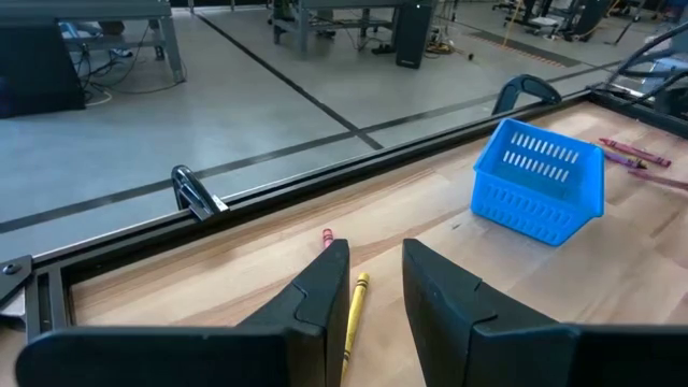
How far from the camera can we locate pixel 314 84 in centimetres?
295.2

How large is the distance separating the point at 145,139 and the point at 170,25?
41.94 inches

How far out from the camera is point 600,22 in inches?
203.97

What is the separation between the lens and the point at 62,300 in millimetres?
233

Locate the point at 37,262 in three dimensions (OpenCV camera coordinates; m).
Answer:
(-0.227, 0.049, 0.253)

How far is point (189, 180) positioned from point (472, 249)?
268mm

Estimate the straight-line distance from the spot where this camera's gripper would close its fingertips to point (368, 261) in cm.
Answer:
19.8

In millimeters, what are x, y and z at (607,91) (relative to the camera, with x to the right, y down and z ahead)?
(516, -206, 679)

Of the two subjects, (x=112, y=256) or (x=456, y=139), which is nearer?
(x=112, y=256)

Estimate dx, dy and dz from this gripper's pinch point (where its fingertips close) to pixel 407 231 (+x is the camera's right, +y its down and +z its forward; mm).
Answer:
(50, 15, 229)

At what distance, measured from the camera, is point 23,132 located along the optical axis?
6.441ft

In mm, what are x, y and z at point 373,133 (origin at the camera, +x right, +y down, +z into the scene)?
(184, -421, 2349)

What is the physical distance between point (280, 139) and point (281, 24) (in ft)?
6.845

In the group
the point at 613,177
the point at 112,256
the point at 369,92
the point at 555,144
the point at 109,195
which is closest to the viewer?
the point at 112,256

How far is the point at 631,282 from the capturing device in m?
0.314

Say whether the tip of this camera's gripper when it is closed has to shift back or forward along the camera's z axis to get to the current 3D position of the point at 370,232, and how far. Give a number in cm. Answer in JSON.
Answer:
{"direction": "forward", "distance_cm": 22.3}

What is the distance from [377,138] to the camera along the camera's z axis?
7.594 feet

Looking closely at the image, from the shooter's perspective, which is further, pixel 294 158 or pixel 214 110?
pixel 214 110

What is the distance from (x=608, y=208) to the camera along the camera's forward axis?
0.402 meters

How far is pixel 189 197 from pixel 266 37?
4108 millimetres

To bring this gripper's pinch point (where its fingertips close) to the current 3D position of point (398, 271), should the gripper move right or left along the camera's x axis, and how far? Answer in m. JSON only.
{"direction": "right", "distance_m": 0.034}

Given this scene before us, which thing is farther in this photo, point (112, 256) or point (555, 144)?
point (555, 144)

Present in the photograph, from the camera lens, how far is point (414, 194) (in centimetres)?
38.6

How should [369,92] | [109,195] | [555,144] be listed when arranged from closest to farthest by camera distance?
1. [555,144]
2. [109,195]
3. [369,92]

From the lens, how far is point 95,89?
247.9 centimetres

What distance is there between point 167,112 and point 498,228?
2.447 metres

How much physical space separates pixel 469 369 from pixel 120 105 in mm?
2812
